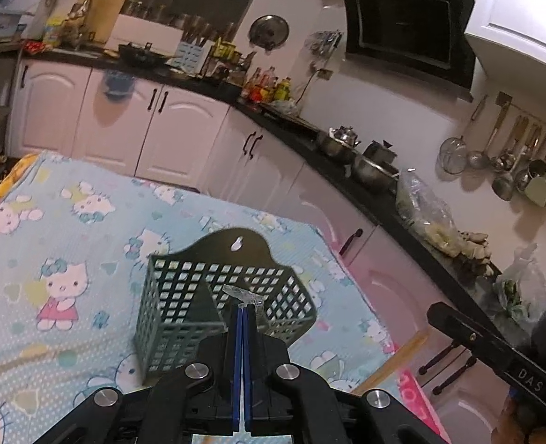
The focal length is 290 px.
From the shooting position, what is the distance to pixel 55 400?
173mm

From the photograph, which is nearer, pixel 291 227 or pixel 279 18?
pixel 291 227

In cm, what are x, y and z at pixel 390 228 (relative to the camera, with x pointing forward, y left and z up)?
(68.6, -29.5, -1.1)

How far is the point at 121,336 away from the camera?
10.99 inches

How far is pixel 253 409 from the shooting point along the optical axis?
6.4 centimetres

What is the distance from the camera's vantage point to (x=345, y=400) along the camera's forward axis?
0.069 meters

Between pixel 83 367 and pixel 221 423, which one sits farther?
pixel 83 367

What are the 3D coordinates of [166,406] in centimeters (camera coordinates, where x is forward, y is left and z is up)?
(5.7, 2.5, -4.5)

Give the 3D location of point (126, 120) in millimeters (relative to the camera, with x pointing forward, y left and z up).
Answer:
(1367, 778, 572)

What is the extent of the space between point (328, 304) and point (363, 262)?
0.833 ft

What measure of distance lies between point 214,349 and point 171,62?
6.935 ft

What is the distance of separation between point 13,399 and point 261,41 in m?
2.345

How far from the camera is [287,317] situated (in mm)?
338

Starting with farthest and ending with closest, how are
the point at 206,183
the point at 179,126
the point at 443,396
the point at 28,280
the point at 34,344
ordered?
the point at 206,183
the point at 179,126
the point at 443,396
the point at 28,280
the point at 34,344

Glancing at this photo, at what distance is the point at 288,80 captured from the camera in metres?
1.967

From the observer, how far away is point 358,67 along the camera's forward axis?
1576 millimetres

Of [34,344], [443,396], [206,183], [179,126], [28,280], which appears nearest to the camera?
[34,344]

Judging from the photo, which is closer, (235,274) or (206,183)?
(235,274)

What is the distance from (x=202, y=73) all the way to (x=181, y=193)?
5.205 feet

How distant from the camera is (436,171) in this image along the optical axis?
1.139m

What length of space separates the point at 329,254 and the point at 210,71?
168.7 centimetres

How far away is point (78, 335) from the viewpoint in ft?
0.811

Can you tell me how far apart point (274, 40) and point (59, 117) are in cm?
160.0
